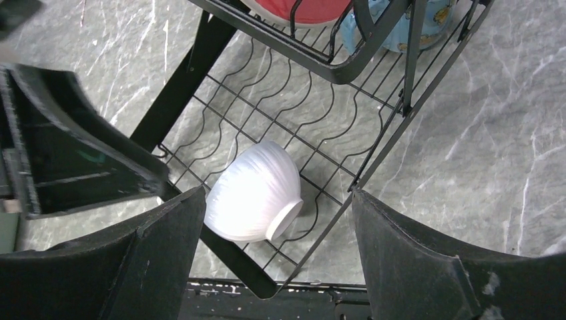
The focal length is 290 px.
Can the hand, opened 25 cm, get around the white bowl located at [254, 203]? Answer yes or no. yes
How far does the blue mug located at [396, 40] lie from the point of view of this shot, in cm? It's roughly 32.0 cm from the lens.
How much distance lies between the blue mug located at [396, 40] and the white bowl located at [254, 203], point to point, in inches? Close to 9.3 in.
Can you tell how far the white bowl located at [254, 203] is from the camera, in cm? Maybe 28.1 cm.
